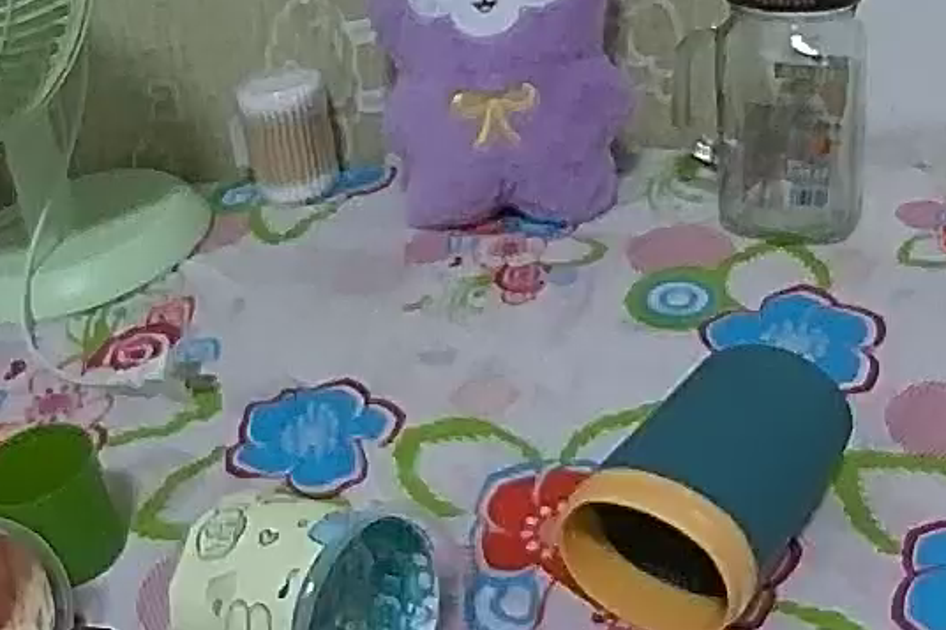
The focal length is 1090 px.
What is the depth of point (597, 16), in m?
0.582
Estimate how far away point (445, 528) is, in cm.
40.3
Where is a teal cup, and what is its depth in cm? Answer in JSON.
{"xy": [712, 495], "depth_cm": 32.7}
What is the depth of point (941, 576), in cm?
35.7
